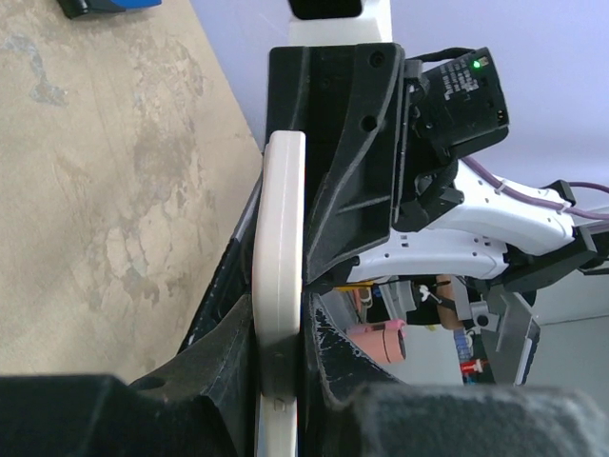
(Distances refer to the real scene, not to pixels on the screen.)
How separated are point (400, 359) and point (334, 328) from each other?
2.364 feet

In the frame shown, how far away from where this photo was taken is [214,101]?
59.8cm

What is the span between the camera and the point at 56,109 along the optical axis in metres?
0.329

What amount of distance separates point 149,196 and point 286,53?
0.833 feet

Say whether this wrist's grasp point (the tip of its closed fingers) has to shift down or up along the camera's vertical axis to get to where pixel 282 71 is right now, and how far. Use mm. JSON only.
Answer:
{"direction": "up", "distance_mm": 108}

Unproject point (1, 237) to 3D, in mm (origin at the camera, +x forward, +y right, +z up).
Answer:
(264, -197, -6)

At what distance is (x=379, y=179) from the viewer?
0.713 ft

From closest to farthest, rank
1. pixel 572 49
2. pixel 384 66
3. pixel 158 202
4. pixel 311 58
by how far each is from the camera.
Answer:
pixel 384 66 < pixel 311 58 < pixel 158 202 < pixel 572 49

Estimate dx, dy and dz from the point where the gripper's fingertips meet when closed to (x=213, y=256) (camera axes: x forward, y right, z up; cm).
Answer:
(35.3, -10.4, -0.8)

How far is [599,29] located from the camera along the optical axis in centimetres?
56.5

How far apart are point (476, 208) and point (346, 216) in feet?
0.743

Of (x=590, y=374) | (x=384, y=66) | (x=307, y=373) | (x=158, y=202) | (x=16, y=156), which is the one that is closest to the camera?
(x=307, y=373)

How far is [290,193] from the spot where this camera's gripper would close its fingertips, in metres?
0.050

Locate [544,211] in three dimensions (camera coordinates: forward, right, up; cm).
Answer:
(42.6, 25.2, 1.7)

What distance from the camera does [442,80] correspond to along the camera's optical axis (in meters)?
0.271

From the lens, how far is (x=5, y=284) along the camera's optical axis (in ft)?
0.847

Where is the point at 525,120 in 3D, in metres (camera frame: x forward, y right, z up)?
(0.655, 0.356, 0.174)

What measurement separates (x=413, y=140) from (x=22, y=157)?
28.9cm

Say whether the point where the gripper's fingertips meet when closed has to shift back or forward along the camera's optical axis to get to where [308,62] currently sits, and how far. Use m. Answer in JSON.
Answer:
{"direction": "forward", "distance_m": 0.069}

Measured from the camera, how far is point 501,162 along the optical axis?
27.74 inches

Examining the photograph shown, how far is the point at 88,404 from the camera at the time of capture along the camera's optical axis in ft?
0.105

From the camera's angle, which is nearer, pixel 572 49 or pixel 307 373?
pixel 307 373

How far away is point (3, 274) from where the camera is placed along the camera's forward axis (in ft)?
0.850

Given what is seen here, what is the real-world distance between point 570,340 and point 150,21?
138.27 inches

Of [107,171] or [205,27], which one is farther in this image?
[205,27]

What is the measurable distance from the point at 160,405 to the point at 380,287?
1.438 metres

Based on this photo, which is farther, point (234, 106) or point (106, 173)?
point (234, 106)
